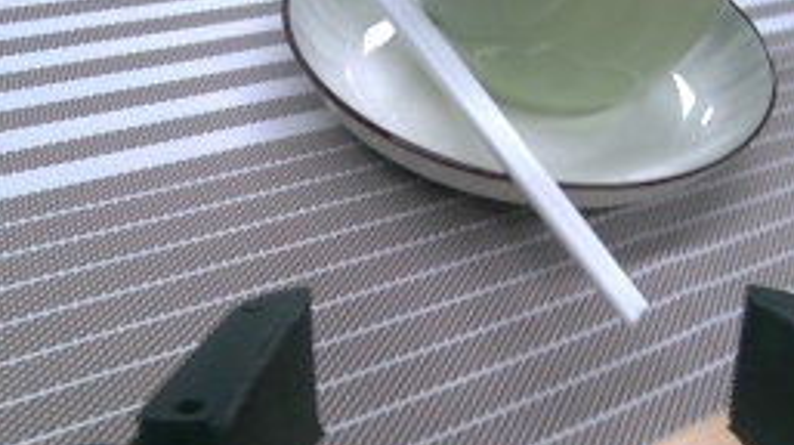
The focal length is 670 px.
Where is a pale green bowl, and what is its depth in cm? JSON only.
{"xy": [566, 32], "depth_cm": 20.3}
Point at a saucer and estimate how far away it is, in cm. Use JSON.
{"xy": [619, 152], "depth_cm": 24.3}
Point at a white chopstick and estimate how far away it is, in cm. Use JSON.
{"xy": [434, 54], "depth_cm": 21.6}
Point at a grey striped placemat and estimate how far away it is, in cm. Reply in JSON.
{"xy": [115, 180], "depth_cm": 21.9}
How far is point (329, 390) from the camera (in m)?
0.181
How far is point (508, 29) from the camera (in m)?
0.208
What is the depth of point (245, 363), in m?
0.078
